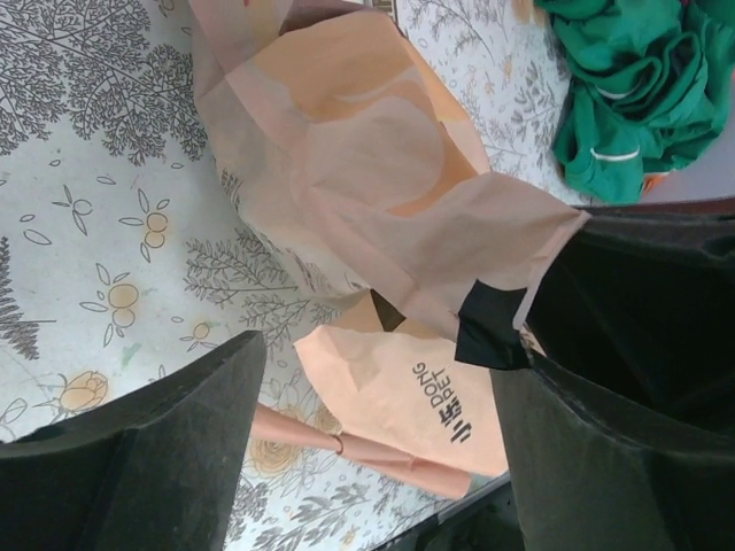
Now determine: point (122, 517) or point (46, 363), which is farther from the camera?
point (46, 363)

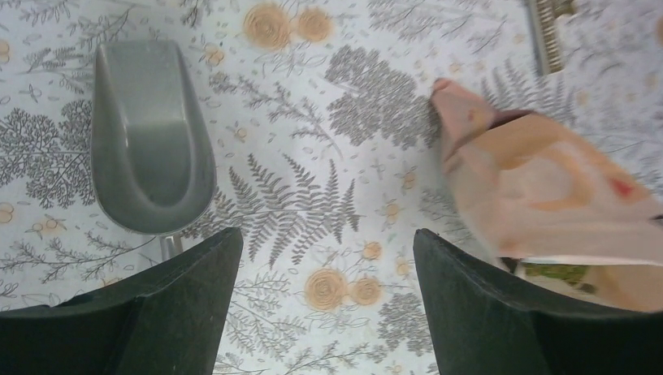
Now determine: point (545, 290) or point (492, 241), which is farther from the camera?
point (492, 241)

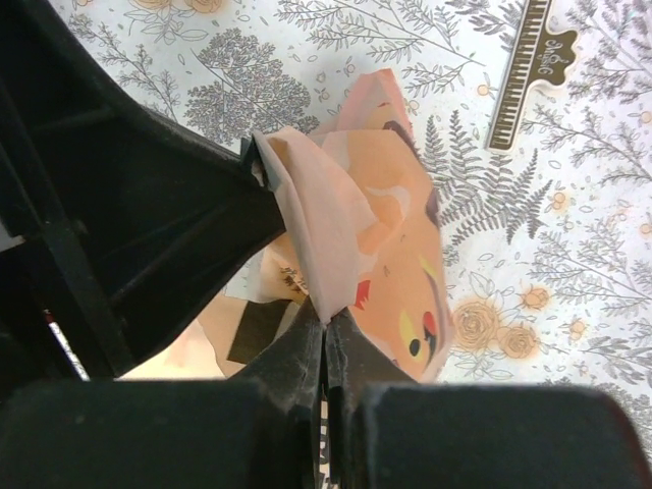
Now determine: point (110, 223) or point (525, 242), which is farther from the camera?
point (525, 242)

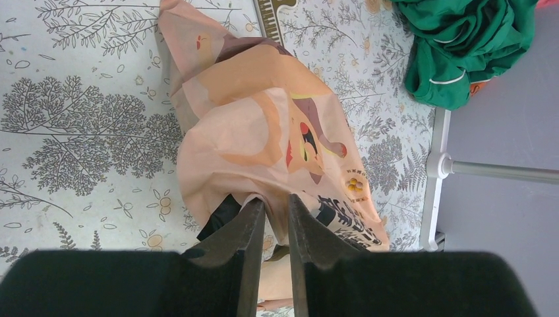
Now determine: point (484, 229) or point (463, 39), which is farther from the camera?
point (484, 229)

